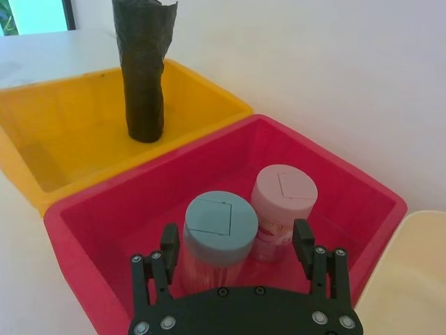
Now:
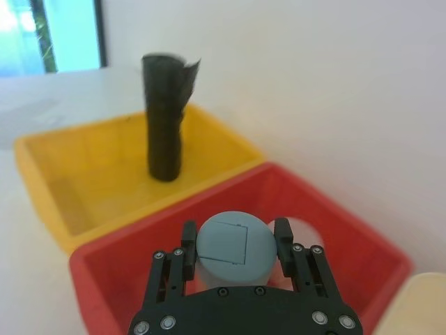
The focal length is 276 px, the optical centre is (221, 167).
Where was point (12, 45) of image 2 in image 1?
out of view
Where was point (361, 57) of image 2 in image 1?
[320, 25]
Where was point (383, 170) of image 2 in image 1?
[344, 135]
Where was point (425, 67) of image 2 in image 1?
[377, 32]
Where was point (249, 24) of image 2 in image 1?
out of view
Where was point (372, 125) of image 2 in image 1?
[333, 92]
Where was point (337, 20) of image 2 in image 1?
out of view
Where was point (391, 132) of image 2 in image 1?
[350, 97]
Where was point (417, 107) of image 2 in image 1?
[372, 71]
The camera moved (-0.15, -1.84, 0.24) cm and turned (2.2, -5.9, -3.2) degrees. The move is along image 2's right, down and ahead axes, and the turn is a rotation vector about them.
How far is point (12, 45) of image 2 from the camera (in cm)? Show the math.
Same point in image 1: out of view, so can't triangulate
Depth ≈ 143.2 cm
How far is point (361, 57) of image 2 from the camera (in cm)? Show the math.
Same point in image 1: (320, 25)
Lens distortion: small
Without the rotation = (320, 25) rotated by (-2.2, 5.9, 3.2) degrees = (359, 39)
Parallax in y = 39 − 57 = -18 px
Pixels from centre = 39 − 167 = -128 px
Depth = (focal length × move down − pixels from centre × move ahead) ÷ parallax = (276 × (-1.84) − (-128) × 0.24) ÷ (-18) = (-507.84 − (-30.72)) ÷ (-18) = -477.12 ÷ (-18) = 26.5 cm
